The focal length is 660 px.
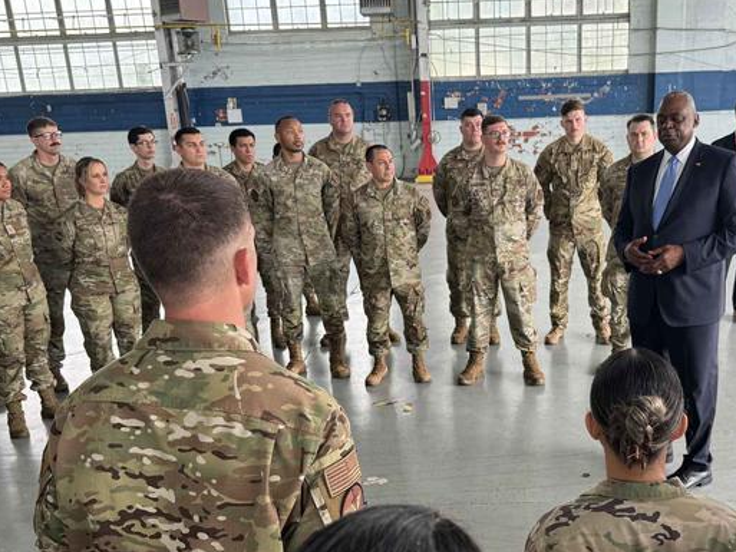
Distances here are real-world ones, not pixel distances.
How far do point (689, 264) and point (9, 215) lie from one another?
348 cm

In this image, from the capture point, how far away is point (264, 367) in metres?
1.11

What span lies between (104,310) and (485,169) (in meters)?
2.42

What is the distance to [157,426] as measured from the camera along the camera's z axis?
1.08m

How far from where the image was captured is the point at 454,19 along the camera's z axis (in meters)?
11.6

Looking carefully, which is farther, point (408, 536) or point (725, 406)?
point (725, 406)

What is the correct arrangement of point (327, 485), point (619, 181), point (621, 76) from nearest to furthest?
point (327, 485), point (619, 181), point (621, 76)

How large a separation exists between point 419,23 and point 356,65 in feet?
4.39

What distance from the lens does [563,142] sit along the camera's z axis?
4.58 meters

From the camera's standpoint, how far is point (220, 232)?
115 cm

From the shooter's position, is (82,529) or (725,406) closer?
(82,529)

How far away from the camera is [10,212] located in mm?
3772

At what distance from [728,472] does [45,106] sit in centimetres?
1305

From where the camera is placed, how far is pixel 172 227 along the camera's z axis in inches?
44.7

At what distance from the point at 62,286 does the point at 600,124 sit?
9.82 m

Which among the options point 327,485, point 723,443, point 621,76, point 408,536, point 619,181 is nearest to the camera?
point 408,536

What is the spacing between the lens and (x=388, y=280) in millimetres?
4162

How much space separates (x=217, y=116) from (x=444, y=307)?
8.29 metres

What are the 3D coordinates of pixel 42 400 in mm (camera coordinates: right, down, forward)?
(-1931, 741, 4009)

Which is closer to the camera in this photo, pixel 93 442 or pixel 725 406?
pixel 93 442

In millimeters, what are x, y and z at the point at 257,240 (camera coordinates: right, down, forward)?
(-763, -248, 4621)

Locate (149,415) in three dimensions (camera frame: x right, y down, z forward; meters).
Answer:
(-0.35, 0.23, 1.08)

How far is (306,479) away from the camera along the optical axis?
1.06m
